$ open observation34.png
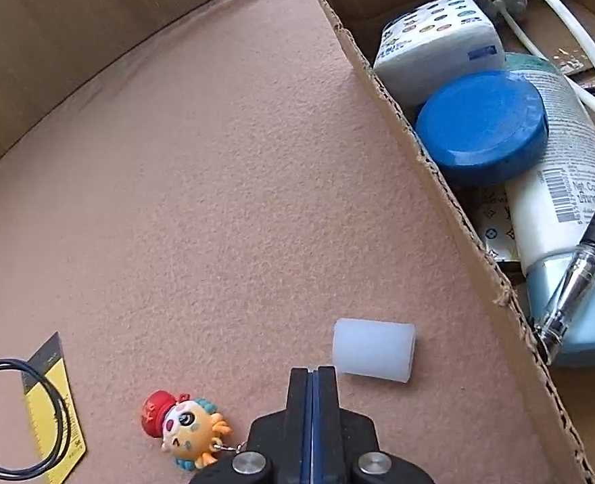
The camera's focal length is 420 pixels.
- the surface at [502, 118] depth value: 12.6 centimetres.
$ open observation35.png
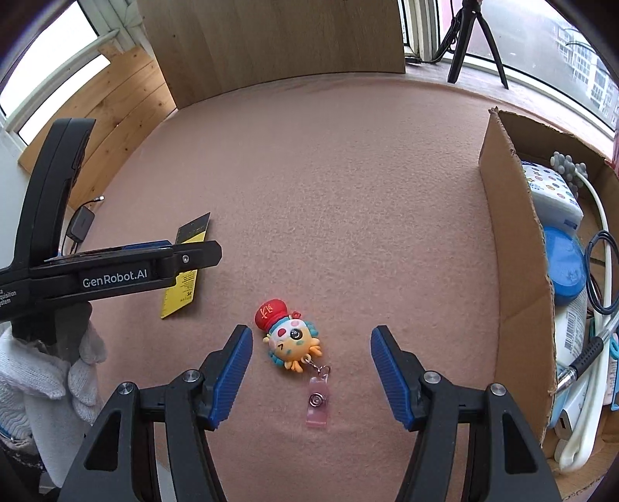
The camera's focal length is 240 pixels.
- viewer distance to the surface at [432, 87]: 24.0 centimetres.
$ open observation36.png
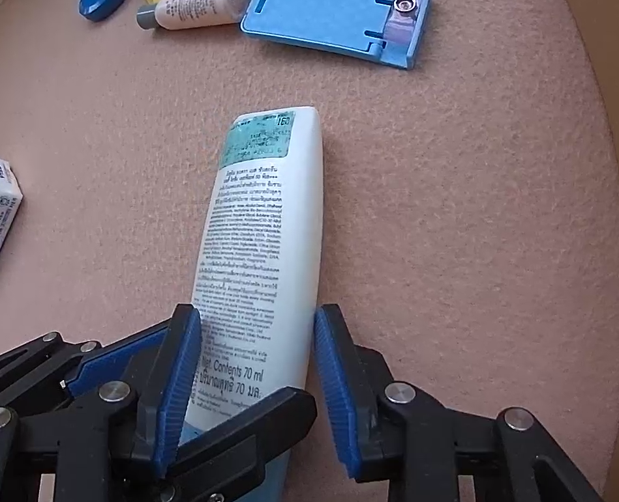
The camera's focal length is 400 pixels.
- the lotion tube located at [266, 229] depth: 12.2 centimetres.
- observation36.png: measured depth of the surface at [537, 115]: 11.7 centimetres.
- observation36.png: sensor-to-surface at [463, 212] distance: 12.5 centimetres.
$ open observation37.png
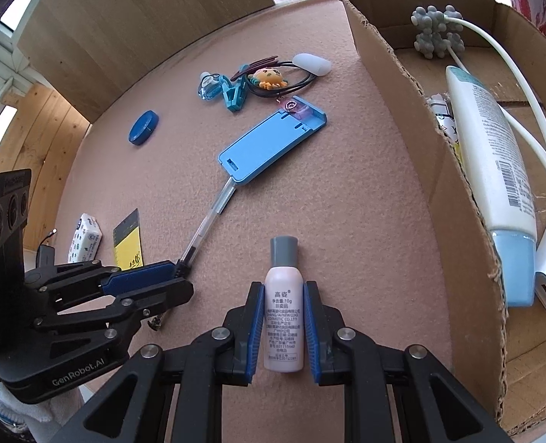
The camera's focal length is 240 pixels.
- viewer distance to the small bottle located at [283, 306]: 10.9 centimetres.
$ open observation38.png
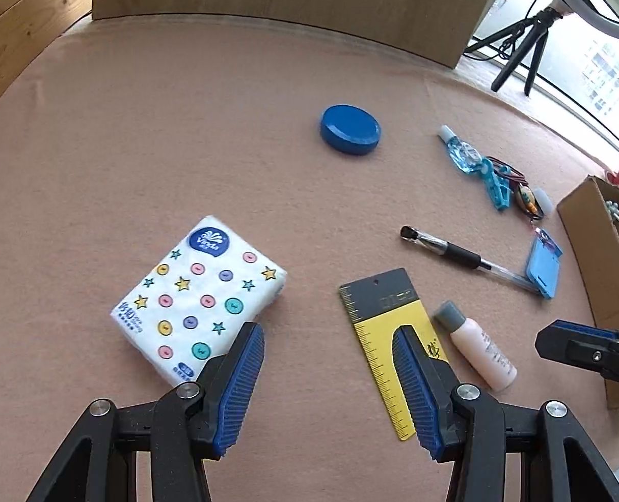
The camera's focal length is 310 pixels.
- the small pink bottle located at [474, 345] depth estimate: 16.8 centimetres.
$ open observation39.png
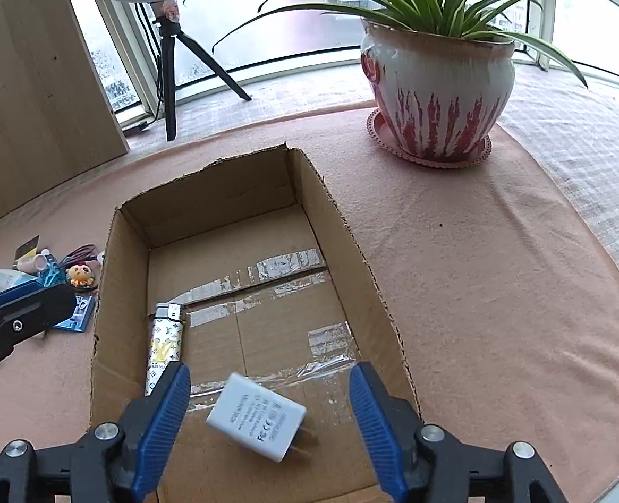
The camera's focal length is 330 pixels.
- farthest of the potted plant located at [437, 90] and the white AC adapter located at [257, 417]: The potted plant.
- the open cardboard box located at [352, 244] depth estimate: 19.6 centimetres.
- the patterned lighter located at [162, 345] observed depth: 21.6 centimetres.
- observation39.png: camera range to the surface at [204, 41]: 48.6 centimetres.
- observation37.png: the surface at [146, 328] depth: 17.0 centimetres.
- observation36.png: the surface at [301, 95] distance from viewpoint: 15.3 centimetres.
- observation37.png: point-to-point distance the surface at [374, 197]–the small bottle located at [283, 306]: 7.8 centimetres.
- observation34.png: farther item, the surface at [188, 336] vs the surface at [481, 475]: The surface at [188, 336].
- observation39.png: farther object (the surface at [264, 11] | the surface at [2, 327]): The surface at [264, 11].
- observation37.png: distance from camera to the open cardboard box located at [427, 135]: 7.4 centimetres.
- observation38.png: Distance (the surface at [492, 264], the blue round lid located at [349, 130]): 15.3 centimetres.
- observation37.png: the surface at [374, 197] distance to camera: 12.5 centimetres.
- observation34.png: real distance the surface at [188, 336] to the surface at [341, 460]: 13.9 centimetres.
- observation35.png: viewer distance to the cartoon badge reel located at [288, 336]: 13.1 centimetres.
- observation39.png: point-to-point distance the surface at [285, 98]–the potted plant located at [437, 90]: 30.1 centimetres.
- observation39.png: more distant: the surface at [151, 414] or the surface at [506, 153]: The surface at [506, 153].
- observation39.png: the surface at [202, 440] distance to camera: 18.1 centimetres.
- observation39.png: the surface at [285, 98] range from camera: 48.6 centimetres.
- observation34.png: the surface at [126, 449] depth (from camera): 18.3 centimetres.
